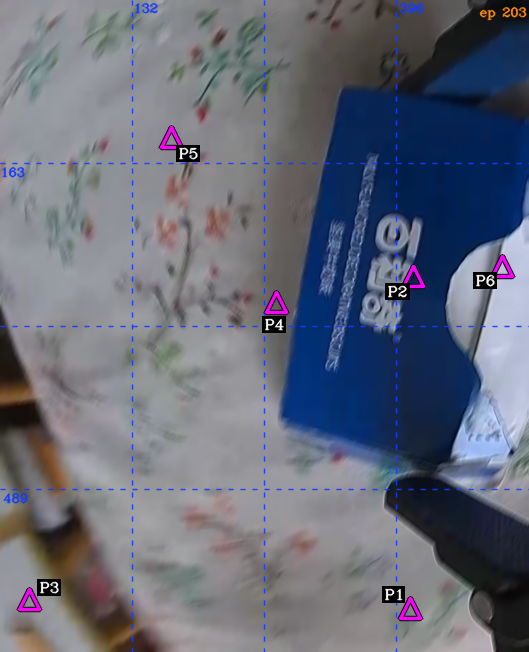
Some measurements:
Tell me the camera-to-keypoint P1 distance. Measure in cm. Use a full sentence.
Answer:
Relative to the camera, keypoint P1 sits at a depth of 12.6 centimetres.
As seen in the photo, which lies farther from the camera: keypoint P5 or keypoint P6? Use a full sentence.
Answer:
Of keypoint P5 and keypoint P6, the one farther from the camera is keypoint P5.
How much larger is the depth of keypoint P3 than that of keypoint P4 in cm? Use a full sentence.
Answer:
Keypoint P3 sits deeper in the scene than keypoint P4, by 30.3 centimetres.
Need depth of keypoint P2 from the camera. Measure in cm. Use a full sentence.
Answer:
The depth of keypoint P2 is 8.7 centimetres.
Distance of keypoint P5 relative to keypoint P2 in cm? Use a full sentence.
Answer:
From keypoint P2 to keypoint P5 it is 9.1 centimetres.
